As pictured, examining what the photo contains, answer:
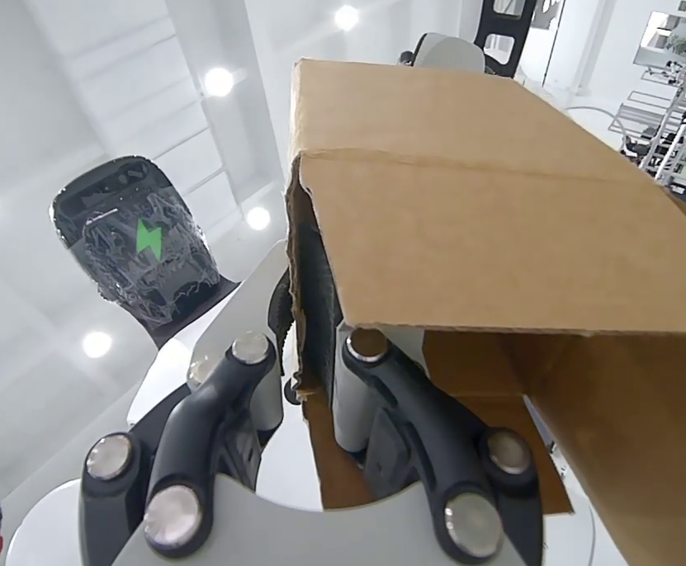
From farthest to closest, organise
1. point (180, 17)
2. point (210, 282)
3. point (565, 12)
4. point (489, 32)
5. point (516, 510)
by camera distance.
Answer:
point (565, 12)
point (180, 17)
point (210, 282)
point (489, 32)
point (516, 510)

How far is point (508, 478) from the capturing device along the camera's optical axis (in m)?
0.066

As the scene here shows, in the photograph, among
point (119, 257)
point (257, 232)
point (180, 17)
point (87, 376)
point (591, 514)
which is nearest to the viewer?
point (591, 514)

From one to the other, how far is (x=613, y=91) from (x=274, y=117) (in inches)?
181.66

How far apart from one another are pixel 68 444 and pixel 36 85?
2990 mm

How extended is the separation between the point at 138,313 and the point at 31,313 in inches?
124.84

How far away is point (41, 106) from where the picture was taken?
2.469 m

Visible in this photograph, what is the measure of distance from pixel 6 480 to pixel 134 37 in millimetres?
3719

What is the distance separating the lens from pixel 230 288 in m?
0.533

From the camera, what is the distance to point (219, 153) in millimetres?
3617

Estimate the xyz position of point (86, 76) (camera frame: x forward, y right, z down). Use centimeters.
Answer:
(257.3, -181.3, -144.1)

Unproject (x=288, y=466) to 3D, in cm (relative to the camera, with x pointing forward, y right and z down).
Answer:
(33.4, -4.7, 15.0)

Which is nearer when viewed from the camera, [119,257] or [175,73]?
[119,257]

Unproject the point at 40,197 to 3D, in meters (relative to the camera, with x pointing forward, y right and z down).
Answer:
(2.659, -2.145, -0.595)

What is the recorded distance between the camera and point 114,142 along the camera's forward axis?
2.881 m

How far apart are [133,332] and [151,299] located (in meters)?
3.540

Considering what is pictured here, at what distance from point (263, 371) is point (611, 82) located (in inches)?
263.40

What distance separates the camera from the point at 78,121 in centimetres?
265.6

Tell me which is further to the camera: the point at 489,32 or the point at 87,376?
the point at 87,376

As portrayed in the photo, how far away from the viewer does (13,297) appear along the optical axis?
275.2 cm

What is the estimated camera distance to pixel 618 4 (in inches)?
177.41

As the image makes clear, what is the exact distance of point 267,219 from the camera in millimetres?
4358
